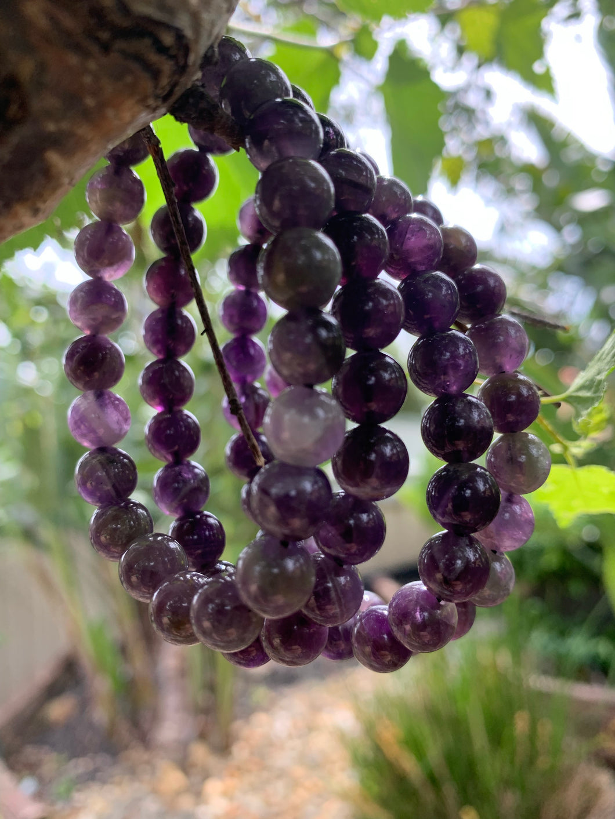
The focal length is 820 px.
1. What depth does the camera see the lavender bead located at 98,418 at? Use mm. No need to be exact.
105 millimetres
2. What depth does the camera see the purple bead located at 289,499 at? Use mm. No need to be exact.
79 millimetres
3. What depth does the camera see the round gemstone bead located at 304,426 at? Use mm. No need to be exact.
78 millimetres
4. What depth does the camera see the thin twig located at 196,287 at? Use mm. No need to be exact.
94 millimetres
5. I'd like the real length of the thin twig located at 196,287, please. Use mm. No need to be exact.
41 millimetres
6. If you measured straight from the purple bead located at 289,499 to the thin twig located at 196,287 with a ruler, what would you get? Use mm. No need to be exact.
29 millimetres
